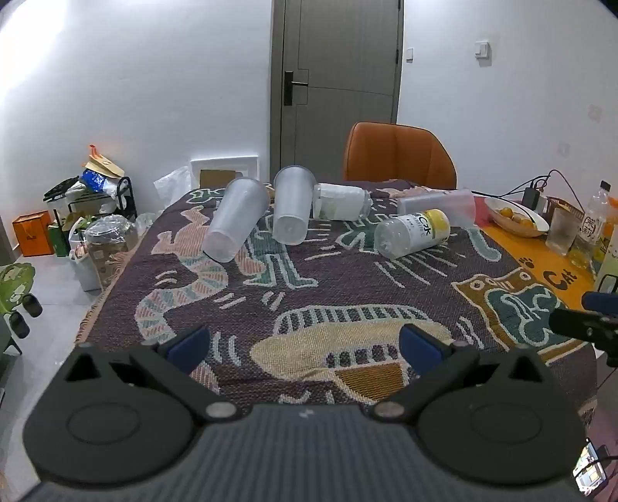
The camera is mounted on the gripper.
<question>Judging by the image, how wide do you think the frosted plastic cup at x=245, y=201 is, in cm? No need to be exact. Digits only.</question>
<answer>6</answer>
<question>If you measured straight from the patterned woven cloth at x=305, y=321 to the frosted plastic cup at x=245, y=201 with a ruler, what would you get, in cm? No need to be exact. Digits only.</question>
<answer>22</answer>
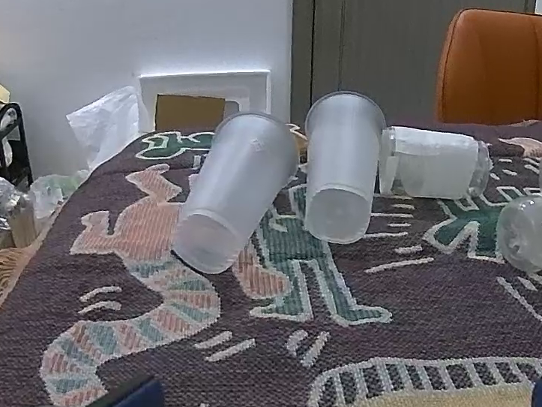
<question>If you measured straight from the frosted plastic cup at x=250, y=163 to the patterned woven cloth at x=350, y=387 with a ruler, what would you get, in cm? No need to be exact. Digits only.</question>
<answer>21</answer>
